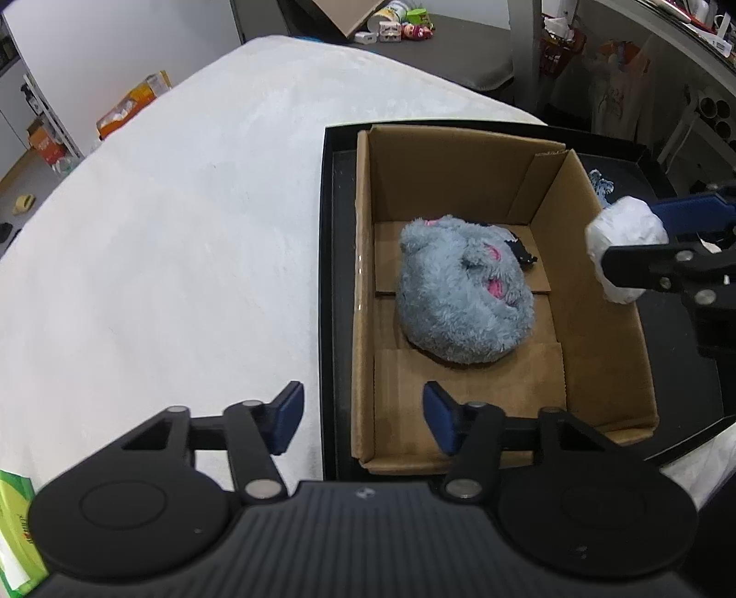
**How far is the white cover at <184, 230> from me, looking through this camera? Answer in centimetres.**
Its depth is about 30.7 centimetres.

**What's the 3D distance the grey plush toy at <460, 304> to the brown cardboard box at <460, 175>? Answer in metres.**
Looks like 0.113 metres.

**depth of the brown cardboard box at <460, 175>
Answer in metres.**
0.235 metres or so.

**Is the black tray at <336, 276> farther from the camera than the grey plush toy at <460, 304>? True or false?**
true

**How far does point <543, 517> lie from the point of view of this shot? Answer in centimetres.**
I'd say 4.7 centimetres.

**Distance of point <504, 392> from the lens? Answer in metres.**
Its depth is about 0.217 metres.

